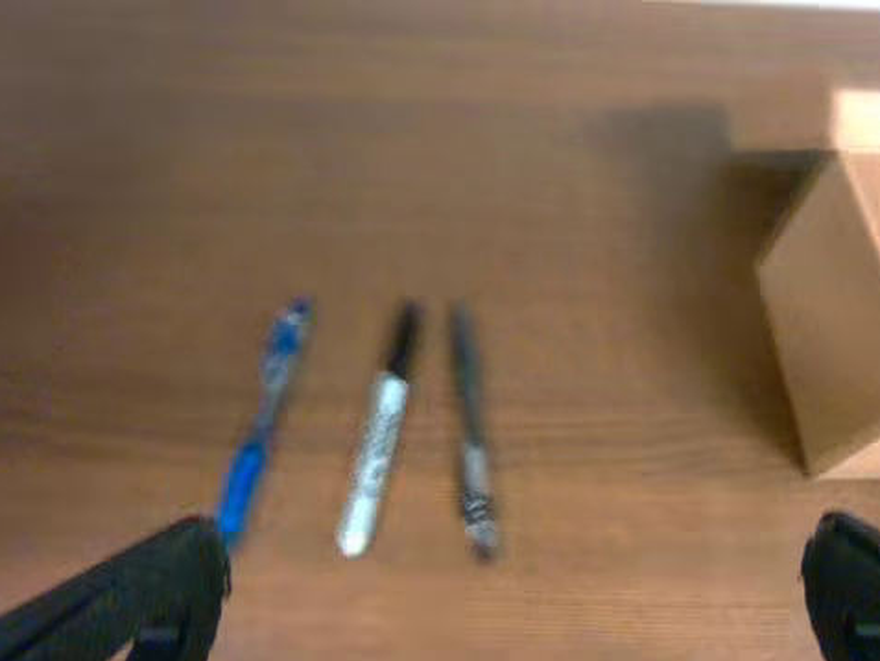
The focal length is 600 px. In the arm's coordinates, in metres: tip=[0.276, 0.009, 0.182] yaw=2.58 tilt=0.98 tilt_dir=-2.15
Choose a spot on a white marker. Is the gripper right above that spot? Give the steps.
White marker: pixel (377, 444)
Spot straight below the gripper: (506, 629)
Error right in the picture ≈ -0.064 m
Error up in the picture ≈ 0.080 m
Picture right, in the arm's axes = (cos(yaw), sin(yaw)) = (cos(2.58), sin(2.58)) = (-0.846, 0.533)
Picture up, in the arm's axes = (-sin(yaw), cos(yaw)) = (-0.533, -0.846)
Move = error right × picture right + error up × picture up = -0.064 × (-0.846, 0.533) + 0.080 × (-0.533, -0.846) = (0.012, -0.102) m
Goal = tip + move = (0.276, 0.009) + (0.012, -0.102) = (0.288, -0.093) m
Distance to move = √(0.012² + (-0.102)²) = 0.103 m
Lined up (within 0.02 m)? 0.103 ≥ 0.02, so no
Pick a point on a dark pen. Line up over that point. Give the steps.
Dark pen: pixel (469, 434)
Spot straight below the gripper: (506, 629)
Error right in the picture ≈ -0.021 m
Error up in the picture ≈ 0.088 m
Picture right, in the arm's axes = (cos(yaw), sin(yaw)) = (cos(2.58), sin(2.58)) = (-0.846, 0.533)
Picture up, in the arm's axes = (-sin(yaw), cos(yaw)) = (-0.533, -0.846)
Move = error right × picture right + error up × picture up = -0.021 × (-0.846, 0.533) + 0.088 × (-0.533, -0.846) = (-0.029, -0.086) m
Goal = tip + move = (0.276, 0.009) + (-0.029, -0.086) = (0.247, -0.077) m
Distance to move = √((-0.029)² + (-0.086)²) = 0.091 m
Lined up already (within 0.02 m)? 0.091 ≥ 0.02, so no
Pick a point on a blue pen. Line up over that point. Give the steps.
Blue pen: pixel (264, 429)
Spot straight below the gripper: (506, 629)
Error right in the picture ≈ -0.123 m
Error up in the picture ≈ 0.088 m
Picture right, in the arm's axes = (cos(yaw), sin(yaw)) = (cos(2.58), sin(2.58)) = (-0.846, 0.533)
Picture up, in the arm's axes = (-sin(yaw), cos(yaw)) = (-0.533, -0.846)
Move = error right × picture right + error up × picture up = -0.123 × (-0.846, 0.533) + 0.088 × (-0.533, -0.846) = (0.057, -0.140) m
Goal = tip + move = (0.276, 0.009) + (0.057, -0.140) = (0.333, -0.131) m
Distance to move = √(0.057² + (-0.140)²) = 0.151 m
Lined up already (within 0.02 m)? 0.151 ≥ 0.02, so no
